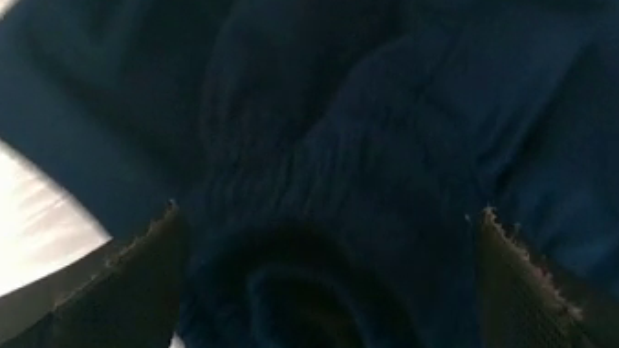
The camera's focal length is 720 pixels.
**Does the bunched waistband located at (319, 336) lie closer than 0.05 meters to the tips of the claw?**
no

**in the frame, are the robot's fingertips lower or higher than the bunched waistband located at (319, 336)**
higher

